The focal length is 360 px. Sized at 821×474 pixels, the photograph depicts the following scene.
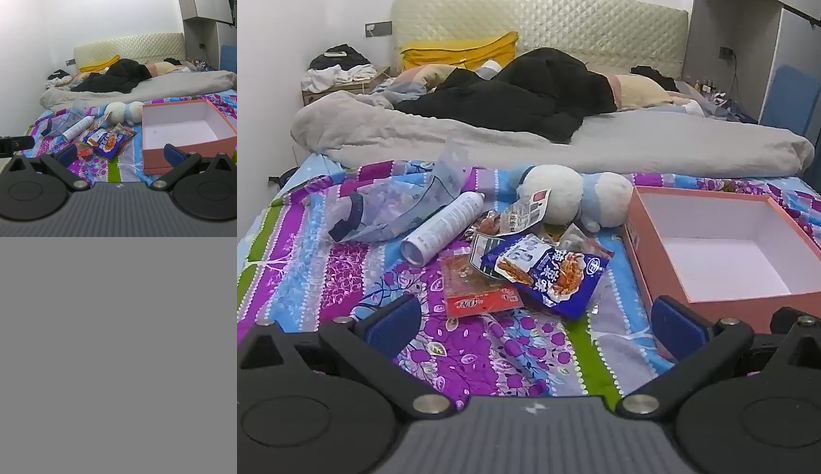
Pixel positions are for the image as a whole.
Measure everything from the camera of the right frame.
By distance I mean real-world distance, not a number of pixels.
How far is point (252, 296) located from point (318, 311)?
0.16 metres

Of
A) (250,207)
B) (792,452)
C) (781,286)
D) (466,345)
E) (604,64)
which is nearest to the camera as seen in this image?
(792,452)

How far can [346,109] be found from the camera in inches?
36.51

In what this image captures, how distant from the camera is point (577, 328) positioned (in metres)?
0.52

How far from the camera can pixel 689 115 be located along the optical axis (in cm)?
127.9

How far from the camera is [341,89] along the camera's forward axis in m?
1.53

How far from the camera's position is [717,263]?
0.65 meters

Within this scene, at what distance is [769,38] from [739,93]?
1.581ft

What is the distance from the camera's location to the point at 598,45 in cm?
187.0

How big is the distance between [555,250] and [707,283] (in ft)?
0.97

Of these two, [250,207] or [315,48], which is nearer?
[250,207]

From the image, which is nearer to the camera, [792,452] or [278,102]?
[792,452]

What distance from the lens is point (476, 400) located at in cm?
6.3

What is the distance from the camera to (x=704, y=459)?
43mm

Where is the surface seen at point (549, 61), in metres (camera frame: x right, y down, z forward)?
(0.066, -0.583, 1.081)

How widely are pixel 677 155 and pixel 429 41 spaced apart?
1561 mm

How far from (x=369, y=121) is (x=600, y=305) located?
797 mm

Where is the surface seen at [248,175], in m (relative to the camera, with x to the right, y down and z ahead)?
(-1.167, -0.233, 1.115)

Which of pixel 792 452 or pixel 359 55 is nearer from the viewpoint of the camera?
pixel 792 452

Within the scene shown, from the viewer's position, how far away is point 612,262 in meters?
0.64

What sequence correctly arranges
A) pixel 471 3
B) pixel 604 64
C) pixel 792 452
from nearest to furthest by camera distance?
1. pixel 792 452
2. pixel 471 3
3. pixel 604 64

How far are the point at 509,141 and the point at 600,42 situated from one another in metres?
1.40

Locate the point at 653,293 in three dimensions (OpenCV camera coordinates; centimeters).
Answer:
(18.9, 8.7, 51.7)
